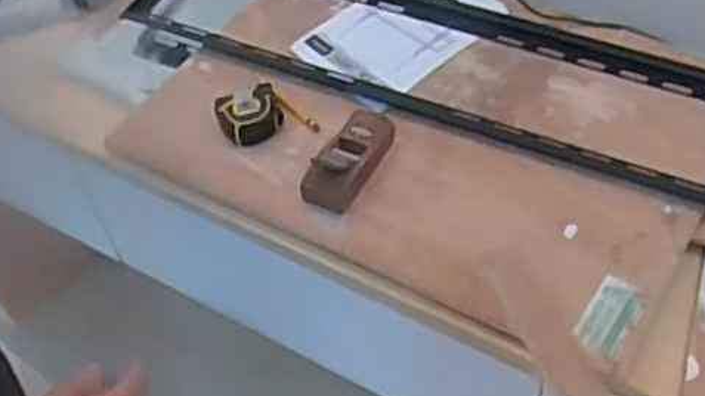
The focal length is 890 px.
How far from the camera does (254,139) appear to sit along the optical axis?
86.9cm

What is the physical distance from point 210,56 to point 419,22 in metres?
0.224

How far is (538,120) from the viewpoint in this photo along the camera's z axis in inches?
34.12

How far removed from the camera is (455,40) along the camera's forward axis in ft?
3.098

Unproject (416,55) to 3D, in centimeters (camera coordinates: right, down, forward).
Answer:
(6.8, -14.8, 93.6)

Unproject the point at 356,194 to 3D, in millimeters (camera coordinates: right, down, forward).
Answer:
(5, -3, 835)

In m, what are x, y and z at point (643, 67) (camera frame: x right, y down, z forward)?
(0.300, -0.135, 0.904)

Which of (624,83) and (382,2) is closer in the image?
(624,83)

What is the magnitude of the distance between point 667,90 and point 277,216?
1.328 ft

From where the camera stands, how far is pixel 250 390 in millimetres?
1482

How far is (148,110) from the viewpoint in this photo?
91.2 centimetres

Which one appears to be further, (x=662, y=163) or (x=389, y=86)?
(x=389, y=86)

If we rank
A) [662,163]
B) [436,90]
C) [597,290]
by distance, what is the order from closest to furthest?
[597,290] → [662,163] → [436,90]

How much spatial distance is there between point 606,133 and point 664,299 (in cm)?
18.6

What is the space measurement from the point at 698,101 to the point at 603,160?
0.121 m

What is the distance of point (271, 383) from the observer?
148.7 cm

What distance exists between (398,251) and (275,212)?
12.5 cm

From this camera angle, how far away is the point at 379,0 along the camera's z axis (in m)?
0.992

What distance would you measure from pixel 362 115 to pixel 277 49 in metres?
0.154

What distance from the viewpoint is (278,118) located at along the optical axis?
0.878 m

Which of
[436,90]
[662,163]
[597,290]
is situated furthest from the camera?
[436,90]

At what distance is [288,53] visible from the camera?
953mm

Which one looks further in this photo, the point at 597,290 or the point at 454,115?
the point at 454,115
